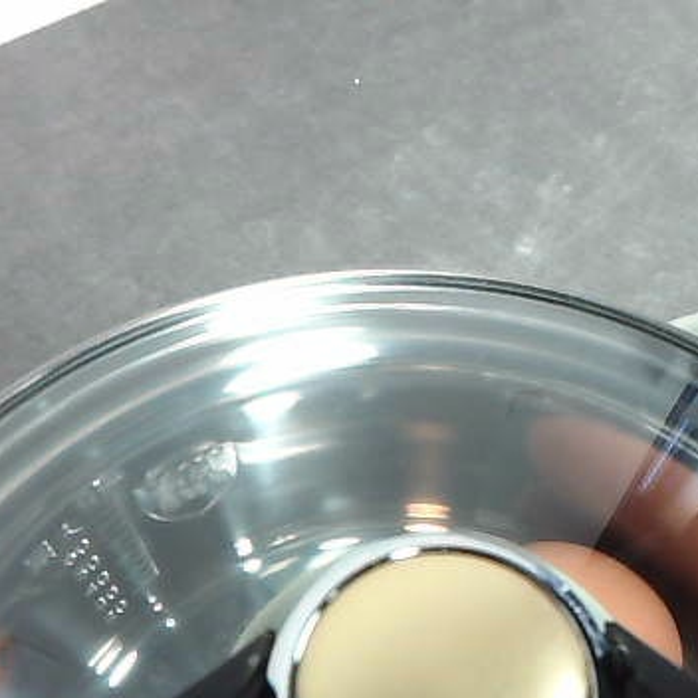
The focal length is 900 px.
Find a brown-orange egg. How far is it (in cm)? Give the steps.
Location: (625, 593)
Endpoints: (559, 541), (681, 643)
Span in pixels = √((681 - 559)² + (643 - 541)²) = 159 px
Actual span ≈ 4.0 cm
Depth = focal length × actual span / span in pixels = 900 × 4.0 / 159 = 22.6 cm
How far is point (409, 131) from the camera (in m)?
0.447
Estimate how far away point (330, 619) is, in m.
0.112
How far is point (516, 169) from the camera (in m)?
0.437
